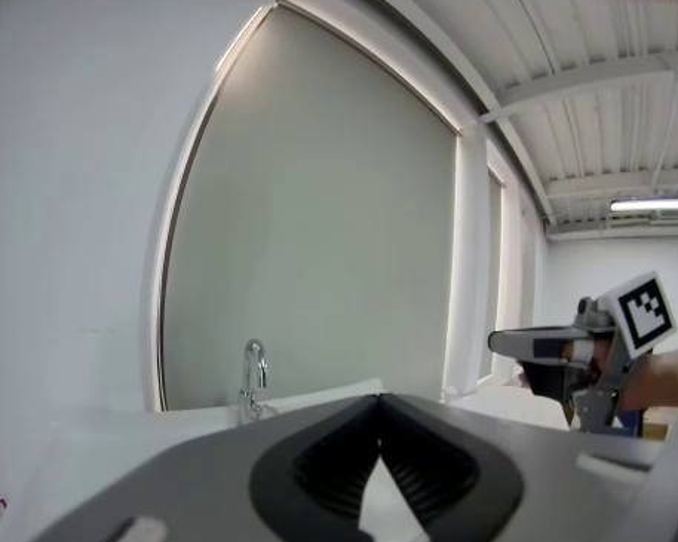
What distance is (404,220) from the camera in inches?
43.94

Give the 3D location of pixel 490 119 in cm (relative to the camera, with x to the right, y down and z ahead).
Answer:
(117.1, -126.7, 138.9)

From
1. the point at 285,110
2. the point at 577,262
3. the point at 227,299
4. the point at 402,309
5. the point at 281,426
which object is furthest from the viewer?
the point at 577,262

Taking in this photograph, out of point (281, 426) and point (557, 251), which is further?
point (557, 251)

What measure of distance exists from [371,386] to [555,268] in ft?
13.45

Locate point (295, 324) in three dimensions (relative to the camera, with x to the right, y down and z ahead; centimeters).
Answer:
(-15.4, 18.7, 77.5)

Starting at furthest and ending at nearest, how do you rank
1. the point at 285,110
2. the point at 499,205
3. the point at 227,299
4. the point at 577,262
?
the point at 577,262, the point at 499,205, the point at 285,110, the point at 227,299

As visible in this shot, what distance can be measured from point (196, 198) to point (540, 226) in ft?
13.38

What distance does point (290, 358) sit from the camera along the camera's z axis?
0.75 metres

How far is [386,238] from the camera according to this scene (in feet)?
3.40

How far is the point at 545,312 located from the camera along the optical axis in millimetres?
2749

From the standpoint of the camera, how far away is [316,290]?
2.716 ft

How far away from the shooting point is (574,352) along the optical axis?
0.438 ft

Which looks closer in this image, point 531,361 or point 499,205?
point 531,361

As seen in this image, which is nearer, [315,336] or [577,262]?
[315,336]

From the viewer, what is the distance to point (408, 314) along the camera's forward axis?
1113 millimetres

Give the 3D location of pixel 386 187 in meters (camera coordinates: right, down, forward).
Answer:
(0.225, -0.411, 1.051)

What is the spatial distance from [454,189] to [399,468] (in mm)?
1733

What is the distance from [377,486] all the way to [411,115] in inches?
69.12

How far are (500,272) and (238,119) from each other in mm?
2421

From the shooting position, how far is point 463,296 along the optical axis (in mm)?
1345

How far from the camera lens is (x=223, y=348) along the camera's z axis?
0.64 meters

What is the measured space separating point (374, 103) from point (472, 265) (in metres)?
1.15
